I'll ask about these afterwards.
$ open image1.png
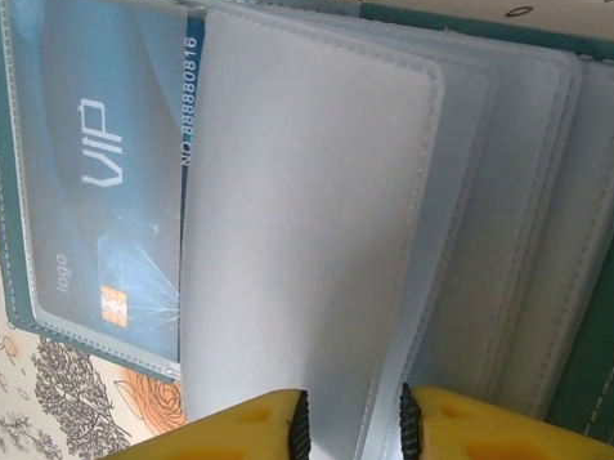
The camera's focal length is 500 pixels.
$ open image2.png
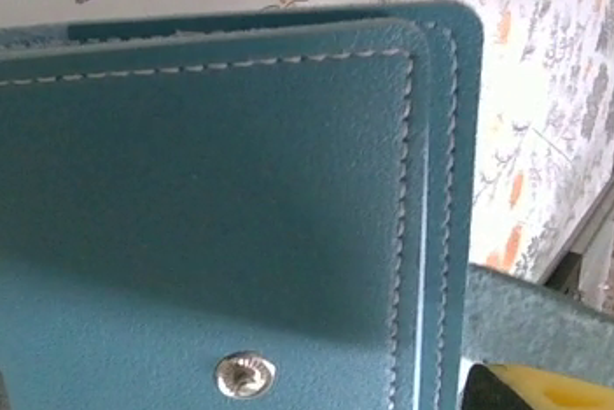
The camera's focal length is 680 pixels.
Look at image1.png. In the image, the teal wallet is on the right.
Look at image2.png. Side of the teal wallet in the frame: left.
